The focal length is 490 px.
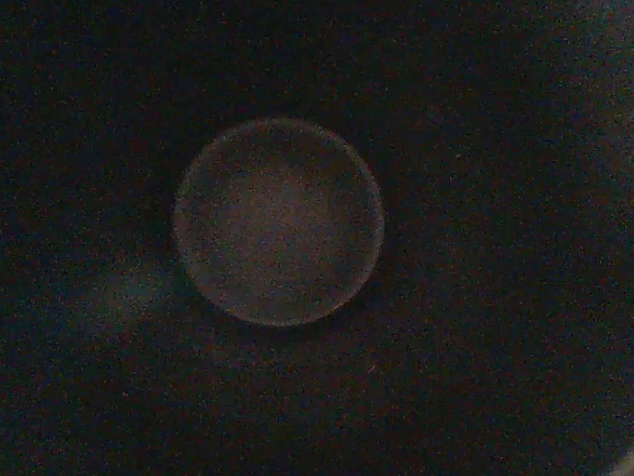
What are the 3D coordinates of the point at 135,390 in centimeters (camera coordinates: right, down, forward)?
(-2.7, 2.3, 7.3)

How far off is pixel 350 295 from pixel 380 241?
1.3cm

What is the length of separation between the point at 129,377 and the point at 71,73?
4.5 centimetres

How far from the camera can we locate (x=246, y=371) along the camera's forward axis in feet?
0.288

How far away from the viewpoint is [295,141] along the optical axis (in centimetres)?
10.3

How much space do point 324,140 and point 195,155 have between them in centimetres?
2.7

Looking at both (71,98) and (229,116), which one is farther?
(229,116)

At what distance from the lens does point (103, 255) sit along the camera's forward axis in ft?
0.271

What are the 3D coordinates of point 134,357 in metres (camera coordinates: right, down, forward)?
(-0.029, 0.019, 0.078)

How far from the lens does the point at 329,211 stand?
105mm

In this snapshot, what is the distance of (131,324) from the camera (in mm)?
82

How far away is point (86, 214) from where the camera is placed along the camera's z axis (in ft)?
0.264

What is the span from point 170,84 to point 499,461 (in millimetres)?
76

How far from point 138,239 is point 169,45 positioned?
35 millimetres

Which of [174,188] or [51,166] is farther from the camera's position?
[174,188]

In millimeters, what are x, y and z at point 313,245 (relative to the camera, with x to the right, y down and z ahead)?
(-1, 2, 105)

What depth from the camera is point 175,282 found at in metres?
0.097

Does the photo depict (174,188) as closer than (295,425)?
No

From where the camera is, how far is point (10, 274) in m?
0.066

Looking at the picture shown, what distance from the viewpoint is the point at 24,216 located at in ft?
0.229
